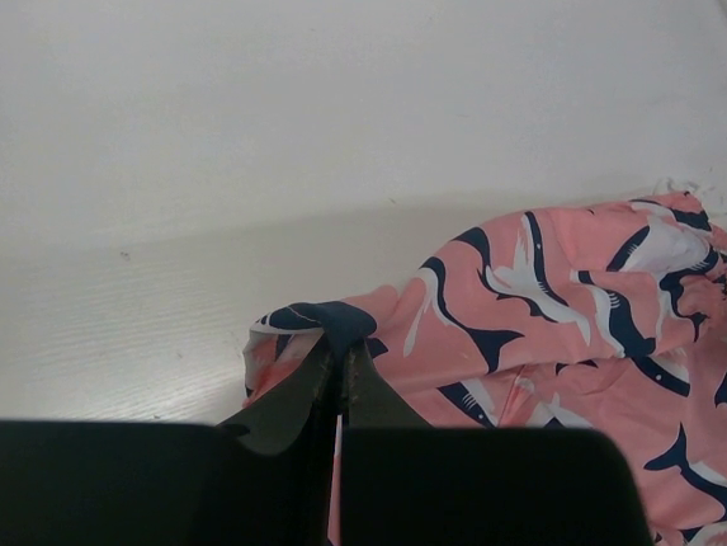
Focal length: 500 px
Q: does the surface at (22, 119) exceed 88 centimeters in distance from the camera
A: no
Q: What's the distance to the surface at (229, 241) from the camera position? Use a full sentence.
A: The image puts the surface at (229, 241) at a depth of 37.7 centimeters.
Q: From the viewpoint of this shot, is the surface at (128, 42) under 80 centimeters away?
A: yes
